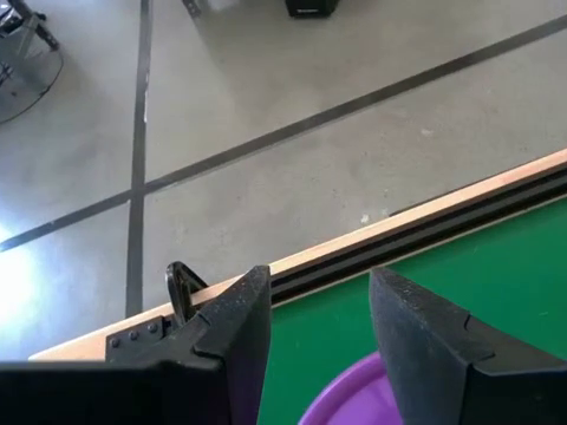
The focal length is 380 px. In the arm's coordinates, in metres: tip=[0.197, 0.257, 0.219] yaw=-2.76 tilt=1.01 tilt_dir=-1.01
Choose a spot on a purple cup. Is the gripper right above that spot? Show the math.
Purple cup: pixel (356, 400)
Where the gripper would land: (361, 366)
Gap right in the picture ≈ -0.005 m
Gap up in the picture ≈ -0.012 m
Picture right, in the arm's axes = (cos(yaw), sin(yaw)) = (cos(-2.76), sin(-2.76)) = (-0.928, -0.372)
Picture up, in the arm's axes = (-sin(yaw), cos(yaw)) = (0.372, -0.928)
Move = gap right × picture right + gap up × picture up = -0.005 × (-0.928, -0.372) + (-0.012) × (0.372, -0.928) = (0.000, 0.013) m
Goal = tip + move = (0.197, 0.257) + (0.000, 0.013) = (0.197, 0.270) m
Distance to move = √(0.000² + 0.013²) = 0.013 m
Lined up (within 0.02 m)? 0.013 < 0.02, so yes
